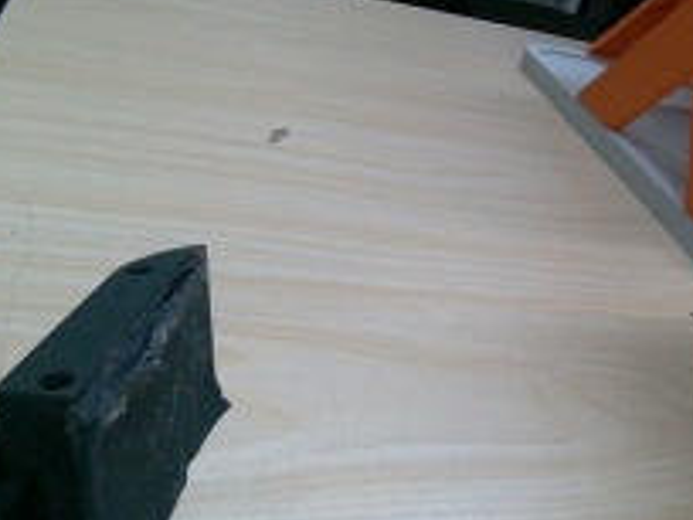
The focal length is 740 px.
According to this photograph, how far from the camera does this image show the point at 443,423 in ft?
0.61

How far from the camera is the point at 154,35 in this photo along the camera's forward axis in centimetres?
34.5

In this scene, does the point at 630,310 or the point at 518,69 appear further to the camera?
the point at 518,69

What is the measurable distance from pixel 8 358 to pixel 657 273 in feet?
0.72

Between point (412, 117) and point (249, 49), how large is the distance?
0.288 feet

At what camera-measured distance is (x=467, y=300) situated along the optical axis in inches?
9.07

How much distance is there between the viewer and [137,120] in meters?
0.28

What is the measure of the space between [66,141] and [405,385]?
145mm

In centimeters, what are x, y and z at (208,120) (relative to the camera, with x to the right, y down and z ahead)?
(-5.3, -5.4, 29.0)

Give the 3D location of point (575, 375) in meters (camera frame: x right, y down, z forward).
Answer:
(0.067, 0.034, 0.212)

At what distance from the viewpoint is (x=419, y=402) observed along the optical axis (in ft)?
0.62

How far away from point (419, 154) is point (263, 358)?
0.15m

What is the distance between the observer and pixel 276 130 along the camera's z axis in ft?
0.97

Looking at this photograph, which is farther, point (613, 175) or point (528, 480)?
point (613, 175)

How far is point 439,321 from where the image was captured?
0.718ft

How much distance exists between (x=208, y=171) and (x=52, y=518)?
198 mm

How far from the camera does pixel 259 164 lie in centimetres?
27.1

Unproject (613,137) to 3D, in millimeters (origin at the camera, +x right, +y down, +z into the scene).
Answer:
(128, -59, 345)

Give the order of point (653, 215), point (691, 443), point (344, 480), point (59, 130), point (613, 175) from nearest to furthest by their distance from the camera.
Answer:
point (344, 480)
point (691, 443)
point (59, 130)
point (653, 215)
point (613, 175)

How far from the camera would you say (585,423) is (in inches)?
7.75

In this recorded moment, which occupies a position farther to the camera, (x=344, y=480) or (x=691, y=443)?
(x=691, y=443)

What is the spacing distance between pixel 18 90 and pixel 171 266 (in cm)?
21.6

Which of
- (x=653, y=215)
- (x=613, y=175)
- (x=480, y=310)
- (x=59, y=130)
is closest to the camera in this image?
(x=480, y=310)
